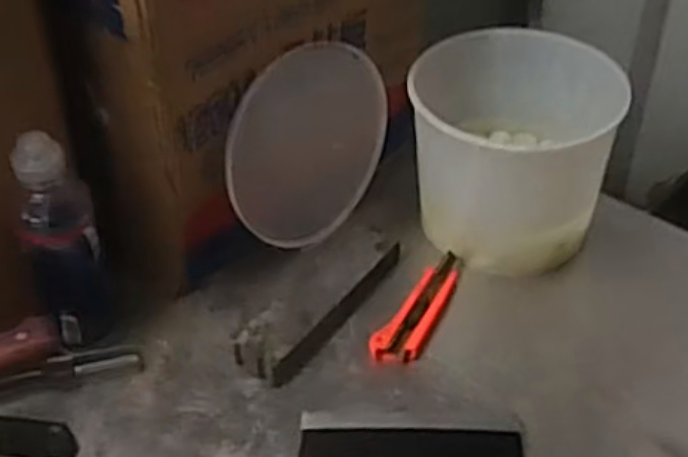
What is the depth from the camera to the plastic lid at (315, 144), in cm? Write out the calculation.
Edge pixels: (305, 43), (305, 247)
True size parallel to the image plane ≈ 21.1 cm
Size in the image = 247 − 43 = 204 px
Focal length ≈ 860 px
Depth = focal length × true size / size in the image = 860 × 21.1 / 204 = 89.0 cm
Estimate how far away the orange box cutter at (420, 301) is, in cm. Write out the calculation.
Edge pixels: (459, 258), (373, 360)
True size parallel to the image plane ≈ 12.9 cm
Size in the image = √((459 − 373)² + (360 − 258)²) = 133 px
Depth = focal length × true size / size in the image = 860 × 12.9 / 133 = 83.4 cm
